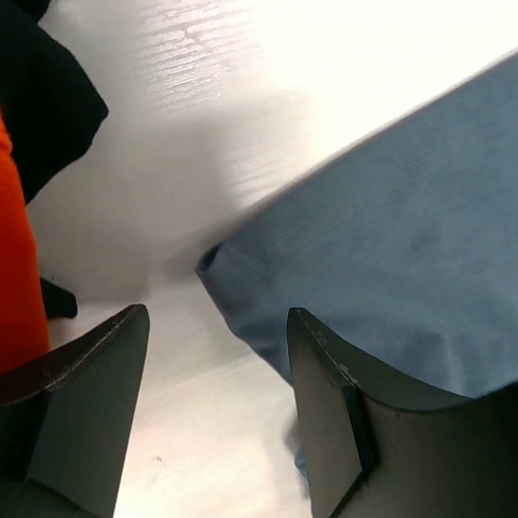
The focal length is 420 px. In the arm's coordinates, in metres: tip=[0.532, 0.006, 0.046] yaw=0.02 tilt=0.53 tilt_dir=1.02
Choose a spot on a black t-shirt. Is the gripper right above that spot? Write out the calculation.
Black t-shirt: pixel (54, 86)
Spot straight below the gripper: (206, 291)
Gap right in the image ≈ -0.041 m
Gap up in the image ≈ 0.075 m
Image right, in the arm's axes = (cos(yaw), sin(yaw)) = (cos(0.02), sin(0.02)) = (1.000, 0.020)
Image up, in the arm's axes = (-sin(yaw), cos(yaw)) = (-0.020, 1.000)
Move = gap right × image right + gap up × image up = -0.041 × (1.000, 0.020) + 0.075 × (-0.020, 1.000) = (-0.043, 0.074) m
New position = tip + move = (0.532, 0.006) + (-0.043, 0.074) = (0.489, 0.080) m
Length of the move = √((-0.043)² + 0.074²) = 0.086 m
Lined up (within 0.02 m)? 0.086 ≥ 0.02, so no
